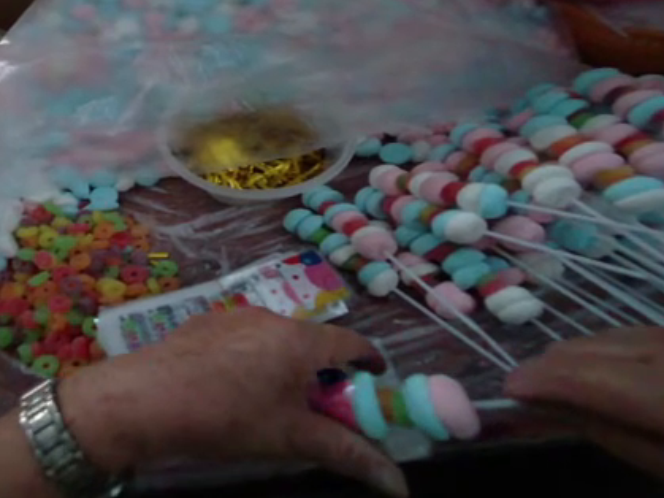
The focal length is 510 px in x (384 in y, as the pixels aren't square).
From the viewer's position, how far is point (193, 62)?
1.465 feet

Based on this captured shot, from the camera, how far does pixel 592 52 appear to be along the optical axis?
53.3 centimetres

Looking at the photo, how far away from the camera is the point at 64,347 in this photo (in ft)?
1.16

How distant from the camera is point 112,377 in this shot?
0.22 m

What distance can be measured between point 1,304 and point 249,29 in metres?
0.39

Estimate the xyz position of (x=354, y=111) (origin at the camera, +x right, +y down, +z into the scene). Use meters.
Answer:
(0.027, -0.168, 0.487)

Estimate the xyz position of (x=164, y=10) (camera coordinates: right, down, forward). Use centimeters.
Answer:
(-15.1, -30.6, 43.0)

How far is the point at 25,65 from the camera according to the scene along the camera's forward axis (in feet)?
1.27

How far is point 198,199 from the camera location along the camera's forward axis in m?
0.45

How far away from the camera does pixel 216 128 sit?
41.7 cm

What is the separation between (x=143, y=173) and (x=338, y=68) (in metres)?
0.23

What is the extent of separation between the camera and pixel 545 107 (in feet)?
1.28

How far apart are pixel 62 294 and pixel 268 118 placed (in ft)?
0.82

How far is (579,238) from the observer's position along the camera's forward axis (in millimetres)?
396

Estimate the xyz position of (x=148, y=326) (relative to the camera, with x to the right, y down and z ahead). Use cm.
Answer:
(-11.7, 6.9, 34.6)
